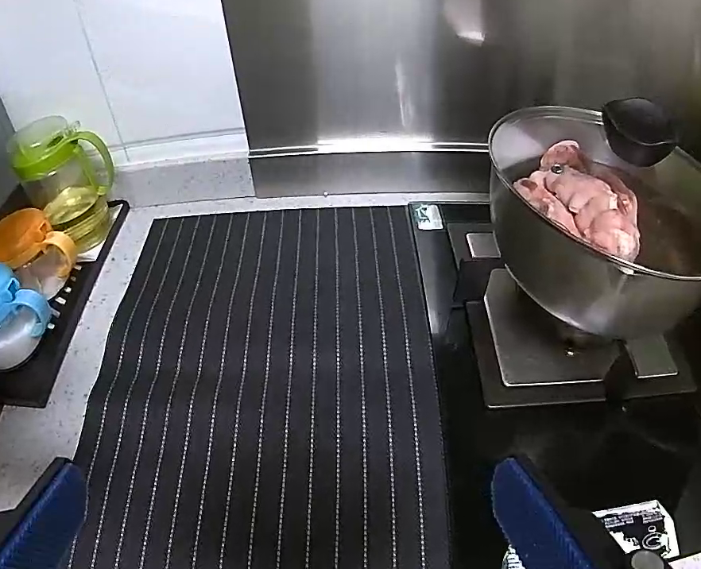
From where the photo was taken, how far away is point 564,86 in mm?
490

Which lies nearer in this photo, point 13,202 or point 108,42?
point 108,42

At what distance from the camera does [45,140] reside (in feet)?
1.410

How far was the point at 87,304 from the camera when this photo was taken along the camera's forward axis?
1.535ft

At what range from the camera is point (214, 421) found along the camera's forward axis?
0.374m

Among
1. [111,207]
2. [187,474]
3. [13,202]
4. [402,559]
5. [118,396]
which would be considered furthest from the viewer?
[111,207]

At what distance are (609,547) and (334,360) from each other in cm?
35.0

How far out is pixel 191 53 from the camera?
18.00 inches

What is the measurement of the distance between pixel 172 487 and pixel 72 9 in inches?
19.05

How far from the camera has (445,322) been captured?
1.445 feet

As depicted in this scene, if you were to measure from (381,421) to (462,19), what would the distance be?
0.396m

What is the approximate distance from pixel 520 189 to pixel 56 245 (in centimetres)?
43.8

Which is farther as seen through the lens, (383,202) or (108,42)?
(383,202)

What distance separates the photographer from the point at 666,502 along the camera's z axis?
30.6cm

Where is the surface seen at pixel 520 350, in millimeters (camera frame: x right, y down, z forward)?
(149, 55, 407)

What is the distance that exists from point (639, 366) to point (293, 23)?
463mm

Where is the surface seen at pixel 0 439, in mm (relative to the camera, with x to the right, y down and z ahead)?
(-323, 141, 354)

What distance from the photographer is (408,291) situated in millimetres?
471

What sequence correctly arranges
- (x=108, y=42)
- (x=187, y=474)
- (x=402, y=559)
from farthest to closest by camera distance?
1. (x=108, y=42)
2. (x=187, y=474)
3. (x=402, y=559)

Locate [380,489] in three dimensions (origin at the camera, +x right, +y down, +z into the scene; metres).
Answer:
(0.025, 0.149, 0.336)

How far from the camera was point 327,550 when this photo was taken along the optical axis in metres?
0.304

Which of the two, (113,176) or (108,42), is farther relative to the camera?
(113,176)

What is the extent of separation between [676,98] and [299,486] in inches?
24.13
